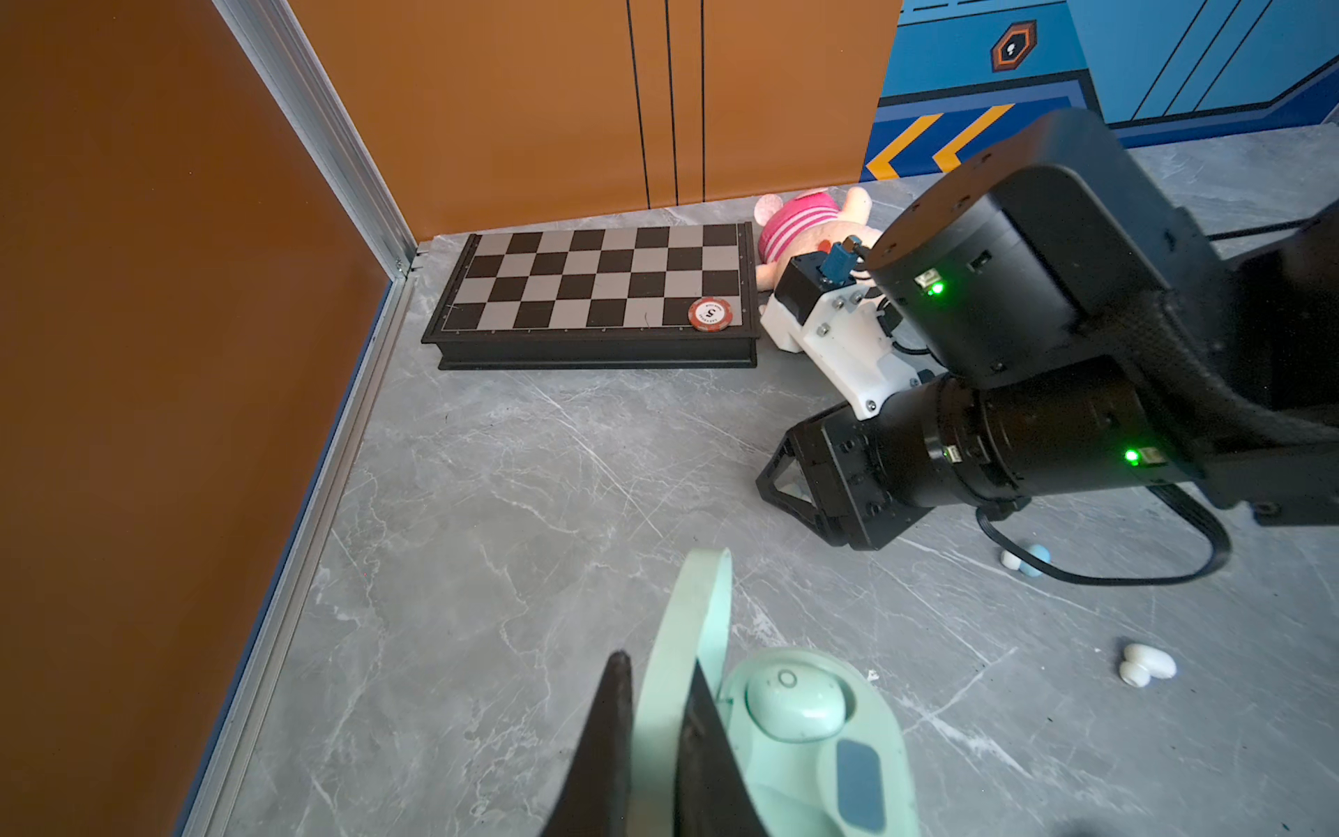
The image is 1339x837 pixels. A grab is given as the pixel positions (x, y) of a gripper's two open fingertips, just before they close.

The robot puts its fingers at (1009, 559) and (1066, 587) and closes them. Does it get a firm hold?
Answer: No

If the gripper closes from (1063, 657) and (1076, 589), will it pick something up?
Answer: No

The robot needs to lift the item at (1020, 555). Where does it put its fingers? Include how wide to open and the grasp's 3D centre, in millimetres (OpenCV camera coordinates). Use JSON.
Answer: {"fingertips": [[1035, 549], [1038, 598]], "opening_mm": 32, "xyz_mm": [252, 100, 307]}

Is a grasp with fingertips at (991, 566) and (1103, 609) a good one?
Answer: No

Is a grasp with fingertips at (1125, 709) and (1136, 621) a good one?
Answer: Yes

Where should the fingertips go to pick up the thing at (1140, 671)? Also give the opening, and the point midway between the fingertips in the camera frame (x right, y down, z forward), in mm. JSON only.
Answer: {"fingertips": [[1113, 626], [1168, 706]], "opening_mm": 41, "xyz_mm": [288, 141, 277]}

